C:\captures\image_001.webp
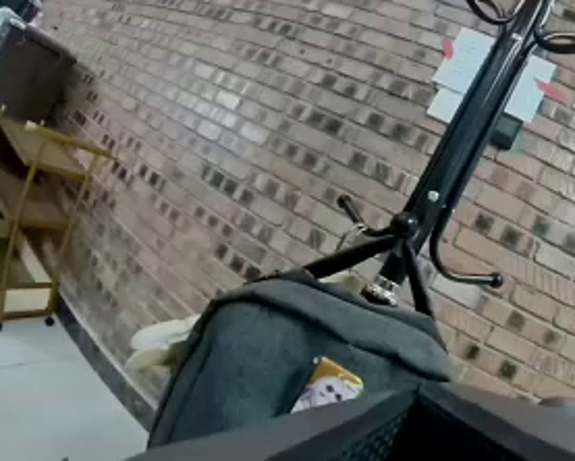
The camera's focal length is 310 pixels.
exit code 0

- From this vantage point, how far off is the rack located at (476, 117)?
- 12.3 in
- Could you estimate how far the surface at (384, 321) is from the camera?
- 9.6 in
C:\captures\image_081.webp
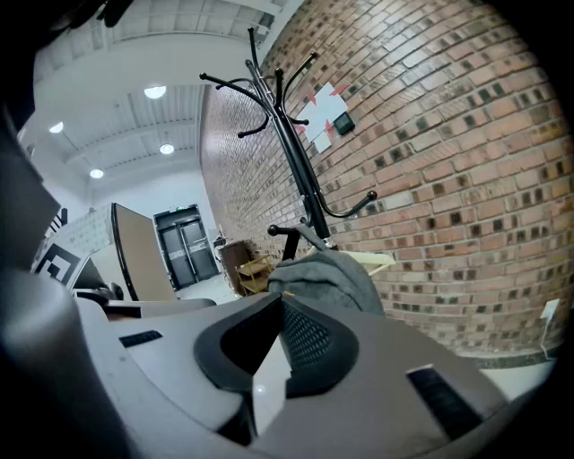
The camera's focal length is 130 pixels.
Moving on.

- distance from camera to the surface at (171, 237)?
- 148.5 in
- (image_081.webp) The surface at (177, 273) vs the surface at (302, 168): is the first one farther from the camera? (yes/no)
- yes
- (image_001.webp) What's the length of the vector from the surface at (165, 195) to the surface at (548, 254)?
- 46.1 in
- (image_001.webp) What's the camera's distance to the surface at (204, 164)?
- 41.4 in
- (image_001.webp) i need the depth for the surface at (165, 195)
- 44.0 in
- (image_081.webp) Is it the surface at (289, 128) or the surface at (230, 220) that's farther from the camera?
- the surface at (230, 220)
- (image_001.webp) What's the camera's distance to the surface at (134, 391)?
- 43.1 in
